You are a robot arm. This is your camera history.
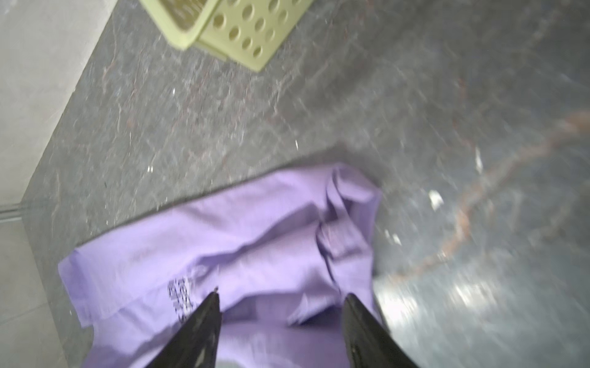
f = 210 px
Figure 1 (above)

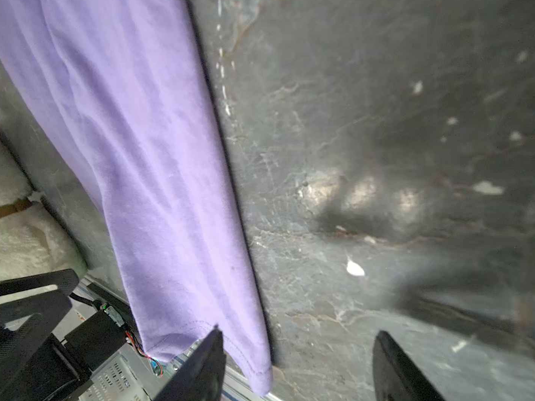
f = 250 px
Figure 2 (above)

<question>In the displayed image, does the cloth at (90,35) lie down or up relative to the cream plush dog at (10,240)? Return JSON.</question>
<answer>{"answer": "up"}</answer>
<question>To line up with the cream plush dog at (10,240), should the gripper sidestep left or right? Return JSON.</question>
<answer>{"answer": "left"}</answer>
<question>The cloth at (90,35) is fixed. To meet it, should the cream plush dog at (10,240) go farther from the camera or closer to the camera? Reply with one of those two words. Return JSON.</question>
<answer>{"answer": "closer"}</answer>
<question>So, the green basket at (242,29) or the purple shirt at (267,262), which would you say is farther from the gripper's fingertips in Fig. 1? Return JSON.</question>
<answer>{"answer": "green basket"}</answer>
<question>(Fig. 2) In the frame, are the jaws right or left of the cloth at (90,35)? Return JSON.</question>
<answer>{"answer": "right"}</answer>
